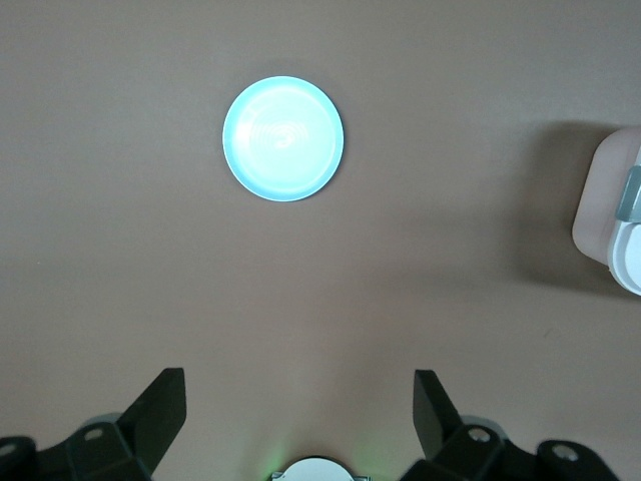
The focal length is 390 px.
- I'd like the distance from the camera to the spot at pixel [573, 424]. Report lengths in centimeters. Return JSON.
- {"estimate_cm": 67.5}
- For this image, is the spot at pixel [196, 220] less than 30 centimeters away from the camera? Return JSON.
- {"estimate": false}
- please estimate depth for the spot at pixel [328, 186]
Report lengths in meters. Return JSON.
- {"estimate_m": 0.616}
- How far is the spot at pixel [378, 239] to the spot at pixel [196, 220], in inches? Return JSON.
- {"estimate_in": 11.8}
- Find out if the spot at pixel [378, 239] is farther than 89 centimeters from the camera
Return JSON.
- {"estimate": false}
